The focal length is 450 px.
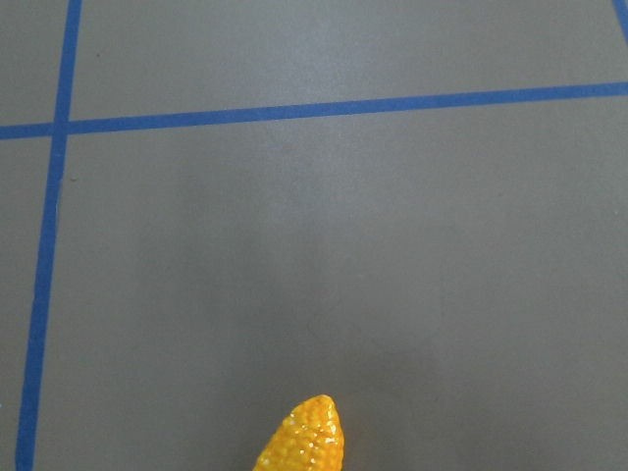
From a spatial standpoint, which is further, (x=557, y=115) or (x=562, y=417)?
(x=557, y=115)

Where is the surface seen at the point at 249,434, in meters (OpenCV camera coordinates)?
(-0.035, 0.108, 0.244)

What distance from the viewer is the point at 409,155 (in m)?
0.295

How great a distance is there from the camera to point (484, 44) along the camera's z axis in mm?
322

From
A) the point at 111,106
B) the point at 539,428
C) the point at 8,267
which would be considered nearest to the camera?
the point at 539,428

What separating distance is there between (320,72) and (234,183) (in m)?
0.100

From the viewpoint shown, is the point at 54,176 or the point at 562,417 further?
the point at 54,176

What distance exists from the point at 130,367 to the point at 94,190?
113 mm

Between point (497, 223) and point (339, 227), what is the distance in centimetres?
9.9

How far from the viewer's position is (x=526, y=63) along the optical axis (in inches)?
12.50

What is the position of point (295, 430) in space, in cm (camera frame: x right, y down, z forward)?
(-0.9, 9.6, 22.1)

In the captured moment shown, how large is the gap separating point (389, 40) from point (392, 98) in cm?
4.7

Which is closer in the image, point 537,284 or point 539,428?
point 539,428

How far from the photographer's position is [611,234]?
11.06 inches

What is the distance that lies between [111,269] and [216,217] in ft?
0.227

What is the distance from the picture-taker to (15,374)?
0.827 ft

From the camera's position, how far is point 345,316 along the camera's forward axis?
0.866ft

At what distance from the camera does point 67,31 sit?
321 mm

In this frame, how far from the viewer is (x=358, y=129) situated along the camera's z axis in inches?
11.83

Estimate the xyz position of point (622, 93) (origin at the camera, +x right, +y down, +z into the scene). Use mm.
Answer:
(213, -97, 311)

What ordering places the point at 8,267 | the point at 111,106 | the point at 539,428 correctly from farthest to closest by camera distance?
1. the point at 111,106
2. the point at 8,267
3. the point at 539,428

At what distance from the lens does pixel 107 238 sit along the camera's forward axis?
0.276 metres

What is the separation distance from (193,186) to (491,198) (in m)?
0.189
